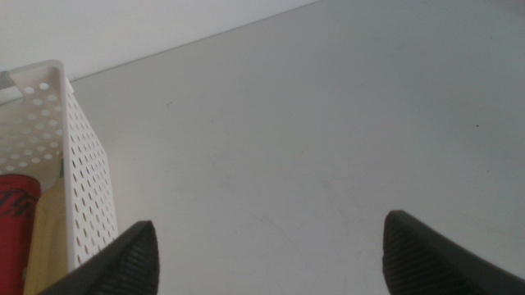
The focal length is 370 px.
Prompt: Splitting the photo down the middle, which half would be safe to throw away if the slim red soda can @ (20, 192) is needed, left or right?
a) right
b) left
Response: a

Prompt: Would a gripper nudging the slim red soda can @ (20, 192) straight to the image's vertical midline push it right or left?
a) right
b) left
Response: a

